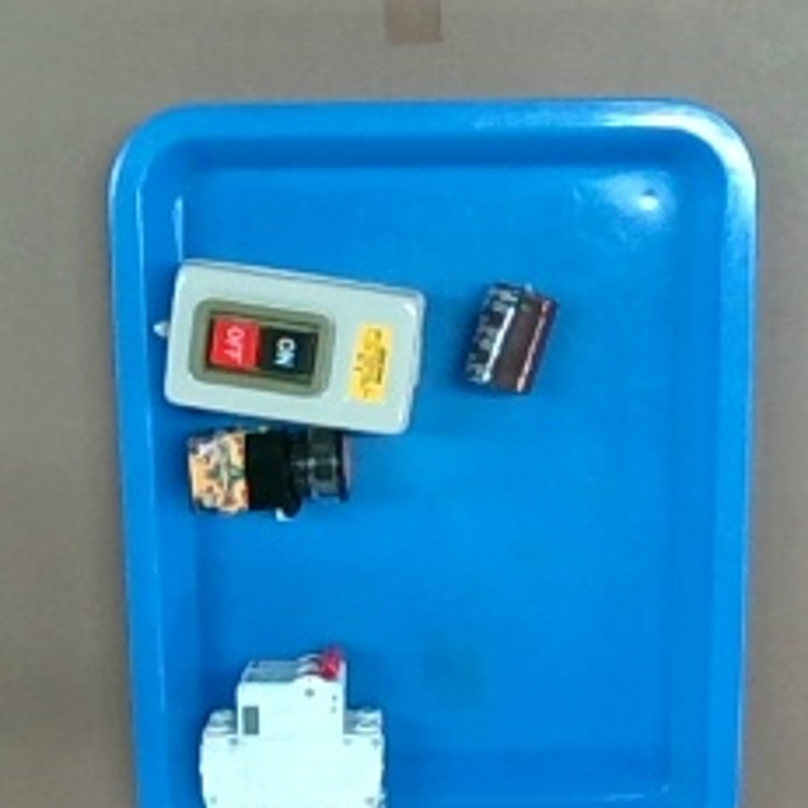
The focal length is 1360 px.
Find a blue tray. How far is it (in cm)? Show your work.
Position in the image: (526, 578)
Endpoints: (123, 492), (746, 485)
Span in pixels = √((746 − 123)² + (492 − 485)²) = 623 px
True span ≈ 26.2 cm
Distance from the camera = focal length × true span ÷ span in pixels = 1360 × 26.2 ÷ 623 = 57.2 cm
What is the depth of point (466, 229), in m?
0.581
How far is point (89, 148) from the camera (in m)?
0.576
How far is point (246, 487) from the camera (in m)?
0.571
